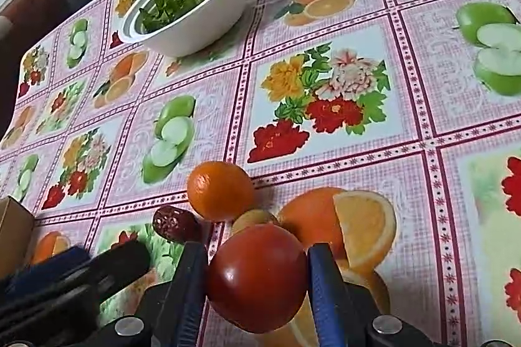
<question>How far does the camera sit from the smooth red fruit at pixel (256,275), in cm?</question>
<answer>10.6</answer>
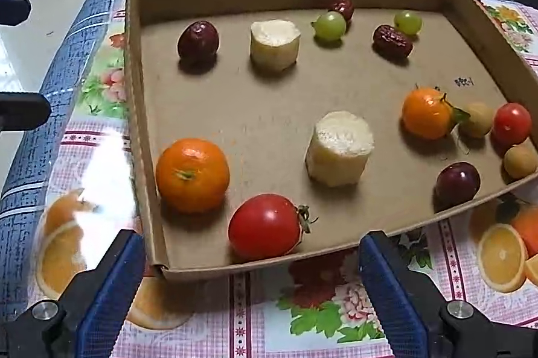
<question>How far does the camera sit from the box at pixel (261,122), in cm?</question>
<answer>22.2</answer>
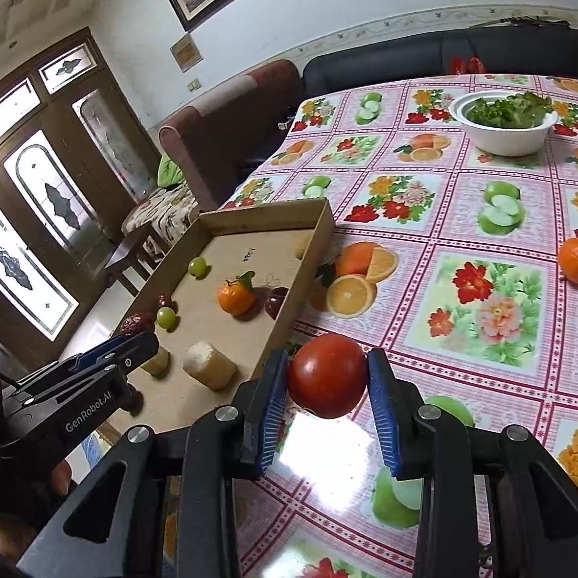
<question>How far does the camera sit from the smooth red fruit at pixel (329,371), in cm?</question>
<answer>10.7</answer>
